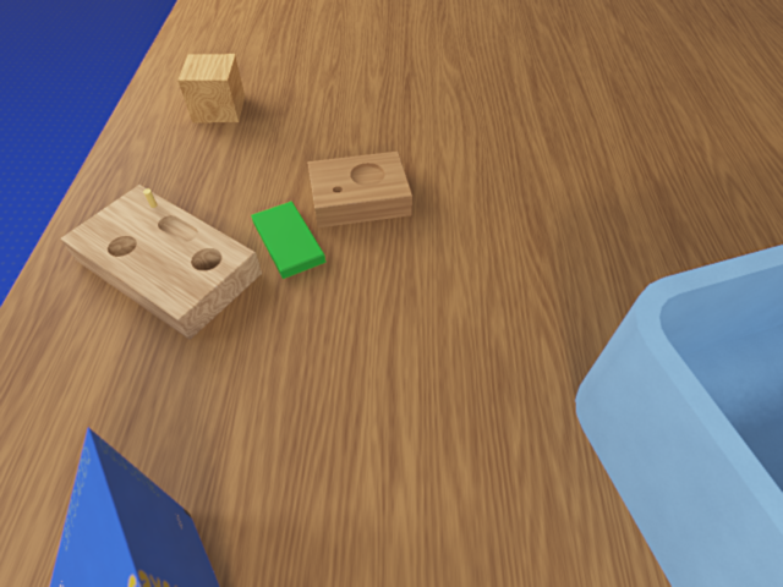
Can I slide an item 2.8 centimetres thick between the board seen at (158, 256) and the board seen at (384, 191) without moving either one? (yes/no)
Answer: Yes.
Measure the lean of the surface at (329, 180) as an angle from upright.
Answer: 89 deg.
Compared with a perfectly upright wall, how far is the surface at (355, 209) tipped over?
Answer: 1 deg.
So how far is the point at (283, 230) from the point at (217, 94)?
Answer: 13.9 centimetres.
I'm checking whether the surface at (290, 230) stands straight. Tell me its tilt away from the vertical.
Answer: 90 deg.
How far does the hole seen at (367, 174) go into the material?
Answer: 0.3 centimetres.
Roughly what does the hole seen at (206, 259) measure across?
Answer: 1.7 centimetres.
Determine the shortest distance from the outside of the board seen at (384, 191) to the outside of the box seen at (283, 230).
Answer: 0.7 centimetres.
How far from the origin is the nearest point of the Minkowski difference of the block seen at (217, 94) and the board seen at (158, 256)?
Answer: 9.3 centimetres.
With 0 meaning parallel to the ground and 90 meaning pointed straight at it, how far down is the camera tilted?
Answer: 53 deg.
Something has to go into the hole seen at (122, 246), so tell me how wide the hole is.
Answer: 1.6 centimetres.
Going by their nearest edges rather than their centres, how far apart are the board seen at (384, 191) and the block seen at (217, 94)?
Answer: 9.3 centimetres.
